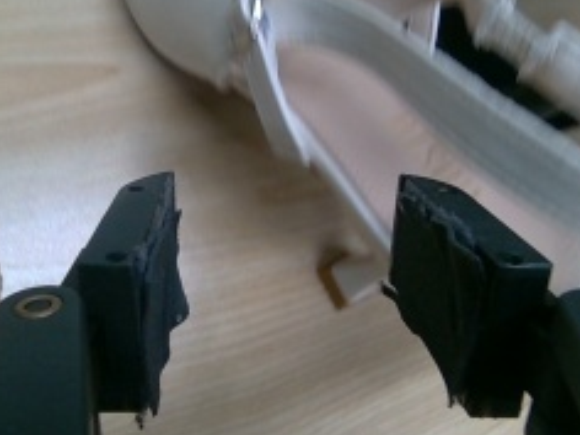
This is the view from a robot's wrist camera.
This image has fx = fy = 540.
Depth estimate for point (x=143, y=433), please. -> 14.6 cm
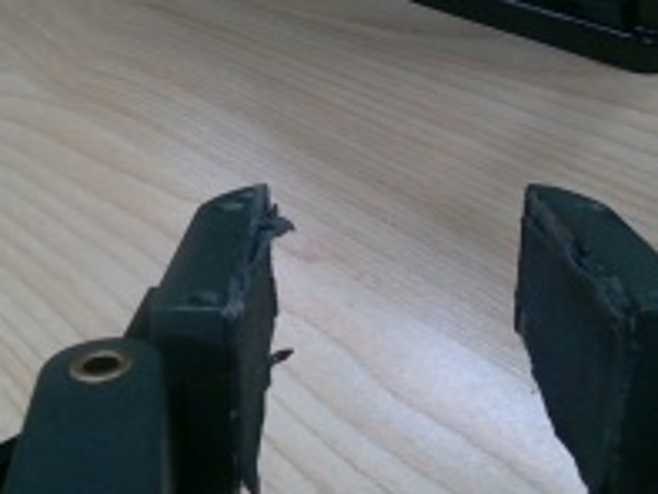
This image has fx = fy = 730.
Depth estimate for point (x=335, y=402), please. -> 18.1 cm
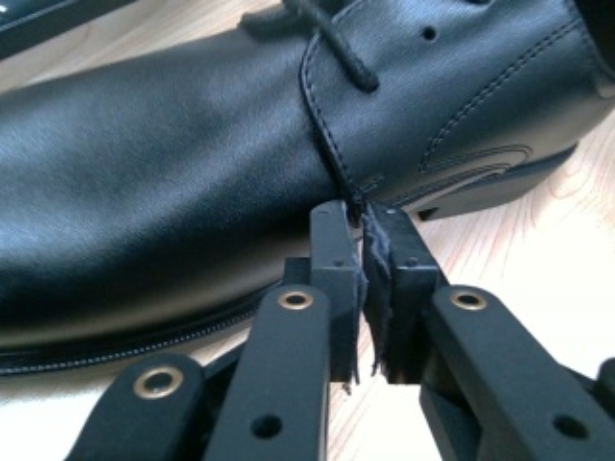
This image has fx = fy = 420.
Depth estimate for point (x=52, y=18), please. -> 17.9 cm
